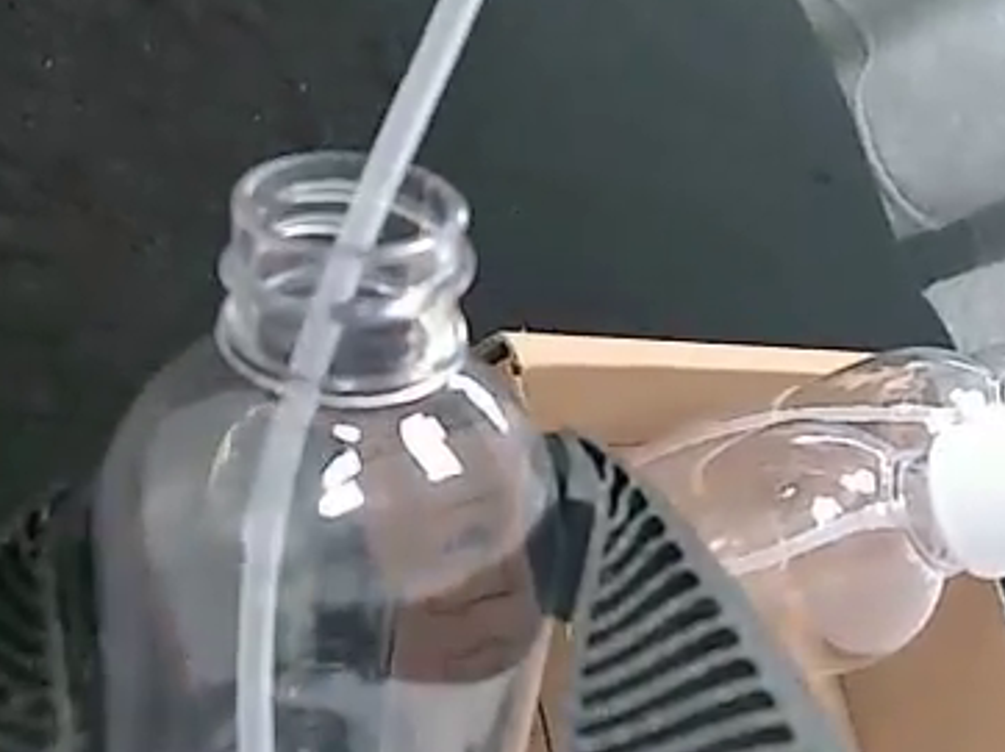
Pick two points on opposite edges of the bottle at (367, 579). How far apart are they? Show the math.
Real size ≈ 4.2 cm
Endpoints: (101, 579), (531, 579)
Size in pixels = 531 - 101 = 430 px
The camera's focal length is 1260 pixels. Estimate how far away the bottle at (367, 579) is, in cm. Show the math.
Distance from the camera = focal length × real size / size in pixels = 1260 × 4.2 / 430 = 12.3 cm
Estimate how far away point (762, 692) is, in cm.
9.6
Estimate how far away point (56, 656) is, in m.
0.109
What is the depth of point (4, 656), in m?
0.105
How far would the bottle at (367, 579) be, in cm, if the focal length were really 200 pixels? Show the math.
Distance from the camera = focal length × real size / size in pixels = 200 × 4.2 / 430 = 2.0 cm
